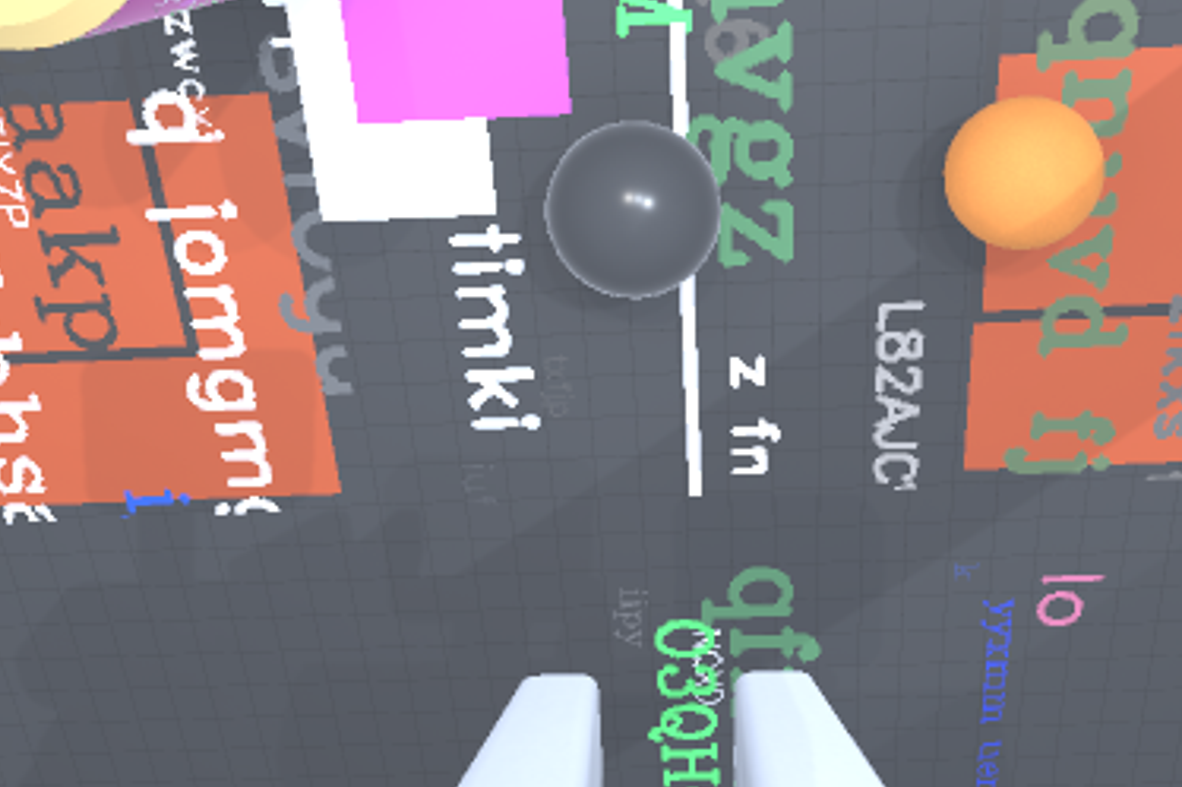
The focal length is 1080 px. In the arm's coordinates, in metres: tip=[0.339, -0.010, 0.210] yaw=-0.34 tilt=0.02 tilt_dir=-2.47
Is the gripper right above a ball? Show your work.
Ball: pixel (633, 210)
Going straight down, the gripper lands at: (665, 222)
Error right in the image ≈ -0.008 m
Error up in the image ≈ 0.004 m
Image right, in the arm's axes = (cos(yaw), sin(yaw)) = (cos(-0.34), sin(-0.34)) = (0.943, -0.333)
Image up, in the arm's axes = (-sin(yaw), cos(yaw)) = (0.333, 0.943)
Move = error right × image right + error up × image up = -0.008 × (0.943, -0.333) + 0.004 × (0.333, 0.943) = (-0.006, 0.006) m
New position = tip + move = (0.339, -0.010) + (-0.006, 0.006) = (0.333, -0.004) m
Distance to move = √((-0.006)² + 0.006²) = 0.008 m
Lined up (within 0.02 m)? 0.008 < 0.02, so yes
